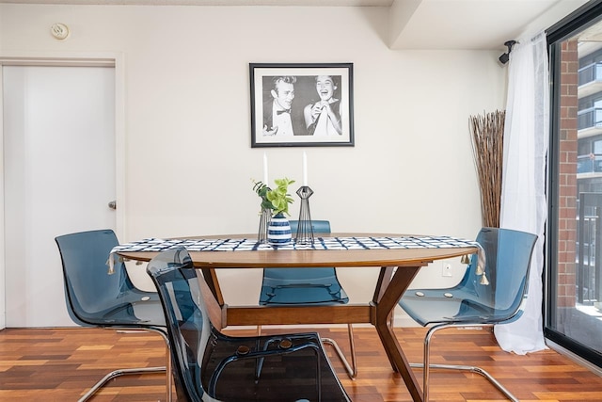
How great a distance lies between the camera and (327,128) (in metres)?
2.71

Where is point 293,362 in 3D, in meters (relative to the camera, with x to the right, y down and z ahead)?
(-0.02, 0.49, 1.15)

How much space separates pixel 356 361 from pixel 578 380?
1.14m

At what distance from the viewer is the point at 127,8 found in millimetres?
2672

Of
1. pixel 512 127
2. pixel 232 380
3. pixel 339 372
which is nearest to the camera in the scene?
pixel 232 380

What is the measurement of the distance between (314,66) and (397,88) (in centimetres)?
62

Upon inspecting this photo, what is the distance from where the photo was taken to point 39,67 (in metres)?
2.73

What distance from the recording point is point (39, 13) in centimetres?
265

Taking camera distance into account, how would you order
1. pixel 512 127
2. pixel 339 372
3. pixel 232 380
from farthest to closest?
pixel 512 127 > pixel 339 372 > pixel 232 380

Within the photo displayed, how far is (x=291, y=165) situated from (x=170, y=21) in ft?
4.38

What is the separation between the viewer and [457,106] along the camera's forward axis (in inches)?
109

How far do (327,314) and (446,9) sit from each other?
1.85m

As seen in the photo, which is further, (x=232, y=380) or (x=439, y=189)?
(x=439, y=189)

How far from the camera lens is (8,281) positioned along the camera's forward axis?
109 inches

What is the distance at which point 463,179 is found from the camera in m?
2.79

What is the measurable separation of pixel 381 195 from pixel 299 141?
0.71 m

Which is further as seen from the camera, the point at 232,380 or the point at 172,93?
the point at 172,93

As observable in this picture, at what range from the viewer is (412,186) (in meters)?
2.77

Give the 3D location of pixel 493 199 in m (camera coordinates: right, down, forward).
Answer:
(1.35, -0.01, 2.66)

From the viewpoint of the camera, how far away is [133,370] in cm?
204

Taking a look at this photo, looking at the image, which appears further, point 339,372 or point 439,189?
point 439,189

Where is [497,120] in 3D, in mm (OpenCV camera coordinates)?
(1382, -564, 2658)

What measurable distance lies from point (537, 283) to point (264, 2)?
2.57m
